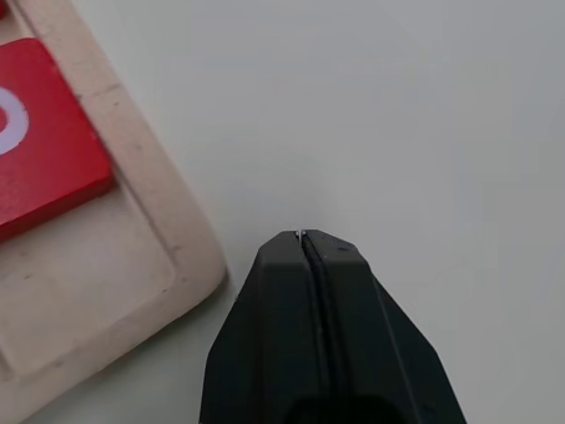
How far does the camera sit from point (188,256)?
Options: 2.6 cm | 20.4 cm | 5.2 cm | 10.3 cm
10.3 cm

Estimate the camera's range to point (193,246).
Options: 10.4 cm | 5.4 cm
10.4 cm

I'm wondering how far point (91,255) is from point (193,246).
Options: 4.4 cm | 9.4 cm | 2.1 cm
2.1 cm

